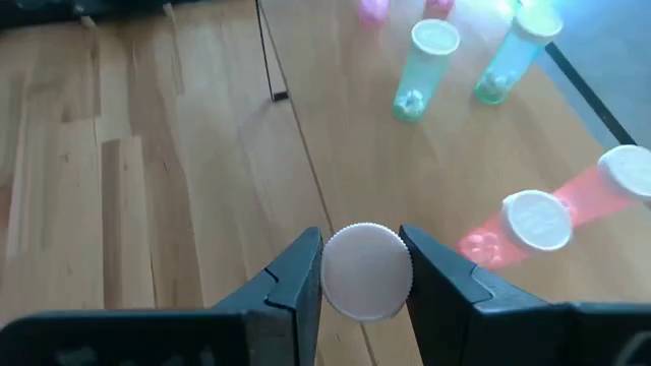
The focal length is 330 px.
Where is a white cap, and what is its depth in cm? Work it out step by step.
Location: (367, 275)
Endpoints: (367, 223), (367, 320)
Apparent size = 320 - 223 = 97 px
Real size ~ 2.6 cm
Depth = focal length * real size / apparent size = 330 * 2.6 / 97 = 8.8 cm
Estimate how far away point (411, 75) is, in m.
0.190
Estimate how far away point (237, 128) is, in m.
0.392
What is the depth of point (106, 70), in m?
0.418
